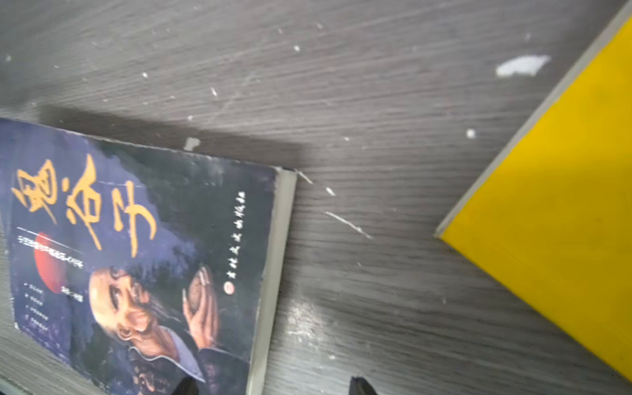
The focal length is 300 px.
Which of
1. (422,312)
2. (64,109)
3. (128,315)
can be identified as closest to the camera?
(422,312)

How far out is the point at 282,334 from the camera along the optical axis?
132 mm

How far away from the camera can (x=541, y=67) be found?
10.5 cm

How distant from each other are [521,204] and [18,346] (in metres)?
0.360

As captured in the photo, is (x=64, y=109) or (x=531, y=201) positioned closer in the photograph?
(x=531, y=201)

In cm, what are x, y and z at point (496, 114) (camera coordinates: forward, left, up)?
(10.9, -5.8, 2.5)

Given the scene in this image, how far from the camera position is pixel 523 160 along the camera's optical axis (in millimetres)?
94

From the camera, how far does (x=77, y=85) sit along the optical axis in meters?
0.178

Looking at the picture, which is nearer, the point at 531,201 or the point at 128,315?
the point at 531,201

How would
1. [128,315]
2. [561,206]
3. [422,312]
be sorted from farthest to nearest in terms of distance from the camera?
[128,315] > [422,312] > [561,206]

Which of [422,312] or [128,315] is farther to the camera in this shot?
[128,315]

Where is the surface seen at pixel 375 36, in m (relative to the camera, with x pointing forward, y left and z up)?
(0.121, -0.021, 0.056)

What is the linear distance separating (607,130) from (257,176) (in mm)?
99

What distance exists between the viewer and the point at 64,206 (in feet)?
0.521

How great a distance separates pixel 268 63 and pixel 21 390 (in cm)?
32.9

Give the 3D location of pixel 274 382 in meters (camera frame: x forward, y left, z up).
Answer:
(0.133, 0.020, -0.082)

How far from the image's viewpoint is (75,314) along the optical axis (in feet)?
0.535

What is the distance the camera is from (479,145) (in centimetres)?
11.0

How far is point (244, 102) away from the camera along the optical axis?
139mm

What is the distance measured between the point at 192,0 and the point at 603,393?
21.5 cm

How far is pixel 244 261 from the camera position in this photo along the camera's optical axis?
11.6 centimetres

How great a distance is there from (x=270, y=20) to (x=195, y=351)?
14.6 centimetres

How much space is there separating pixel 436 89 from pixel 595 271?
68 millimetres
